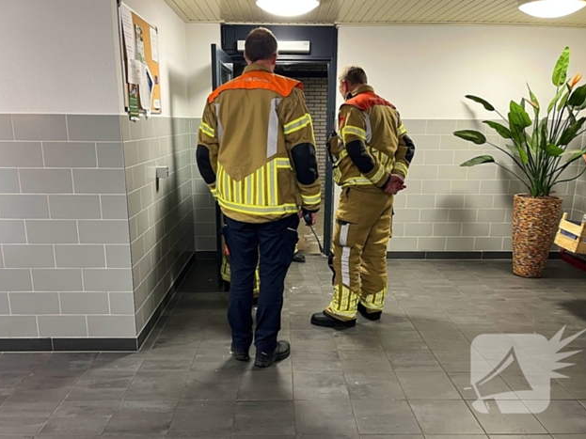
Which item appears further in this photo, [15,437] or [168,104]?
[168,104]

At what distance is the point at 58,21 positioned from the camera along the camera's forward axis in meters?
2.22

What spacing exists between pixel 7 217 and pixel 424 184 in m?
3.41

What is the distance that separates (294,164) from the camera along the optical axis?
7.51ft

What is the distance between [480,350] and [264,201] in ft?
5.13

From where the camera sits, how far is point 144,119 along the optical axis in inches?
110

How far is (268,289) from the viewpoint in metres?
2.44

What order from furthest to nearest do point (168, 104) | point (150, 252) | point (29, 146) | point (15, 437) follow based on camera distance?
point (168, 104)
point (150, 252)
point (29, 146)
point (15, 437)

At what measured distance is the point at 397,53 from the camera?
417cm

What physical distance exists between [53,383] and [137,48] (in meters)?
1.85

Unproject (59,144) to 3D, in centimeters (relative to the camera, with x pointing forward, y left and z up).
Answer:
(234, 119, 38)

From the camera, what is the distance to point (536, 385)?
7.68 ft

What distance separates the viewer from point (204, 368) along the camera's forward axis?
247cm

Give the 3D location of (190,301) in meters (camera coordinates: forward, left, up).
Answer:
(3.40, 0.76, -0.61)

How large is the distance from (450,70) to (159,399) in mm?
3631

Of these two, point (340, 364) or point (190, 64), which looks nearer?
point (340, 364)

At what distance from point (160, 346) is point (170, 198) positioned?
47.1 inches

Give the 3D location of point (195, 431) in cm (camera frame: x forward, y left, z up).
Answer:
(196, 42, -91)

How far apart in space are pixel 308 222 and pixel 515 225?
2458 mm

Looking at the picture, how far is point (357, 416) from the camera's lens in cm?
208

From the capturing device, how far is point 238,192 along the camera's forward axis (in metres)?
2.30

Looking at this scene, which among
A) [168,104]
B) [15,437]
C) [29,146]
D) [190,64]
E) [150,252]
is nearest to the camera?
[15,437]

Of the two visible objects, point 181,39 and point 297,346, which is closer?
point 297,346
